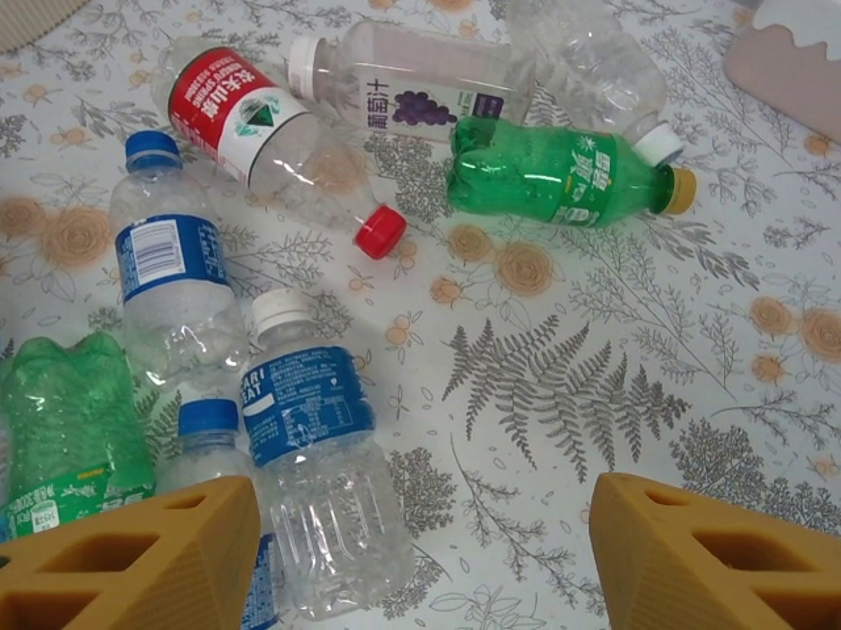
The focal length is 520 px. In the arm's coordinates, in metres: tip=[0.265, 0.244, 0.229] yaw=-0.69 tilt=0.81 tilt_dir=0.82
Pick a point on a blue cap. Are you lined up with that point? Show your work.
Blue cap: pixel (150, 147)
Spot straight below the gripper: (399, 503)
Gap right in the image ≈ -0.151 m
Gap up in the image ≈ 0.199 m
Image right, in the arm's axes = (cos(yaw), sin(yaw)) = (cos(-0.69), sin(-0.69)) = (0.771, -0.637)
Image up, in the arm's axes = (-sin(yaw), cos(yaw)) = (0.637, 0.771)
Move = gap right × image right + gap up × image up = -0.151 × (0.771, -0.637) + 0.199 × (0.637, 0.771) = (0.010, 0.250) m
Goal = tip + move = (0.265, 0.244) + (0.010, 0.250) = (0.275, 0.494) m
Distance to move = √(0.010² + 0.250²) = 0.250 m
Lined up (within 0.02 m)? 0.250 ≥ 0.02, so no
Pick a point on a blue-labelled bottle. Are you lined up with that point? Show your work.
Blue-labelled bottle: pixel (329, 491)
Spot straight below the gripper: (399, 503)
Gap right in the image ≈ -0.034 m
Gap up in the image ≈ 0.005 m
Image right, in the arm's axes = (cos(yaw), sin(yaw)) = (cos(-0.69), sin(-0.69)) = (0.771, -0.637)
Image up, in the arm's axes = (-sin(yaw), cos(yaw)) = (0.637, 0.771)
Move = gap right × image right + gap up × image up = -0.034 × (0.771, -0.637) + 0.005 × (0.637, 0.771) = (-0.023, 0.026) m
Goal = tip + move = (0.265, 0.244) + (-0.023, 0.026) = (0.242, 0.270) m
Distance to move = √((-0.023)² + 0.026²) = 0.035 m
Lined up (within 0.02 m)? 0.035 ≥ 0.02, so no
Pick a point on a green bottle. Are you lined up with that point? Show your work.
Green bottle: pixel (561, 176)
Spot straight below the gripper: (399, 503)
Gap right in the image ≈ 0.094 m
Gap up in the image ≈ 0.184 m
Image right, in the arm's axes = (cos(yaw), sin(yaw)) = (cos(-0.69), sin(-0.69)) = (0.771, -0.637)
Image up, in the arm's axes = (-sin(yaw), cos(yaw)) = (0.637, 0.771)
Move = gap right × image right + gap up × image up = 0.094 × (0.771, -0.637) + 0.184 × (0.637, 0.771) = (0.190, 0.082) m
Goal = tip + move = (0.265, 0.244) + (0.190, 0.082) = (0.455, 0.326) m
Distance to move = √(0.190² + 0.082²) = 0.207 m
Lined up (within 0.02 m)? 0.207 ≥ 0.02, so no
